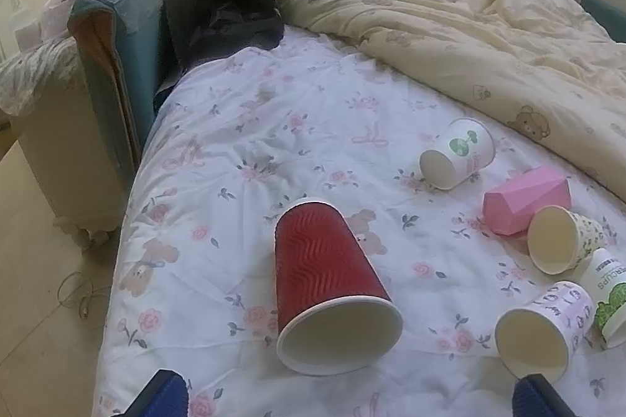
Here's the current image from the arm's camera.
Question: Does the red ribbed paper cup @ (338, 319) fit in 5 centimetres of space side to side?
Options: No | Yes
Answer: No

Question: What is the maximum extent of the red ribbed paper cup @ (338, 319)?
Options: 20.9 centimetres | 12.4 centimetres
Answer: 12.4 centimetres

